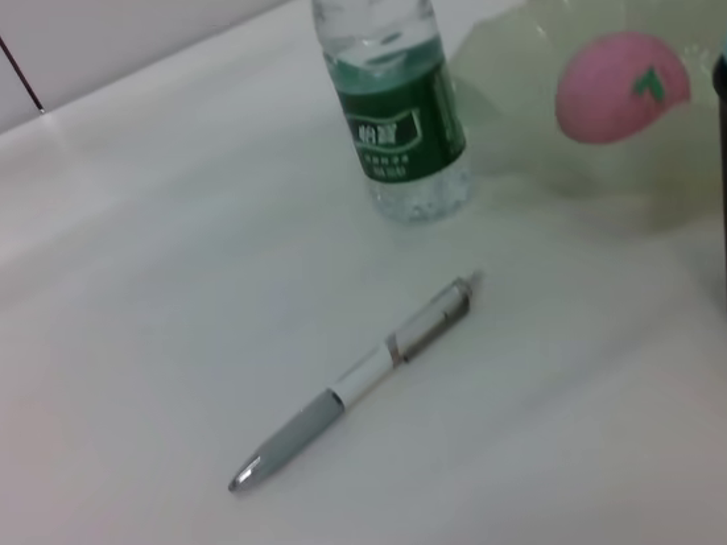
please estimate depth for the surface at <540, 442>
approximately 0.300 m
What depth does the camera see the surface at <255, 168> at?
approximately 0.551 m
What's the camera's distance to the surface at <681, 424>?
approximately 0.288 m
